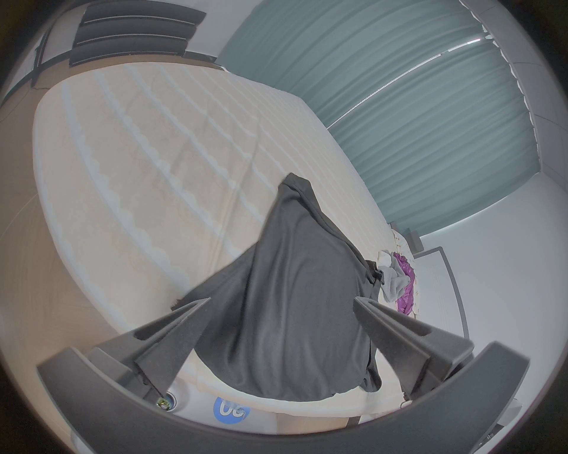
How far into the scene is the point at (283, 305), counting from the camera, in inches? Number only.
8.1
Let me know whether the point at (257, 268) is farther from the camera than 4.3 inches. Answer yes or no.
Yes.
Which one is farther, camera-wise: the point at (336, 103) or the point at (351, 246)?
point at (336, 103)
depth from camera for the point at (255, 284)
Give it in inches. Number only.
7.4
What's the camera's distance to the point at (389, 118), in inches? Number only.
41.2
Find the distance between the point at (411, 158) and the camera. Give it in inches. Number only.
45.6
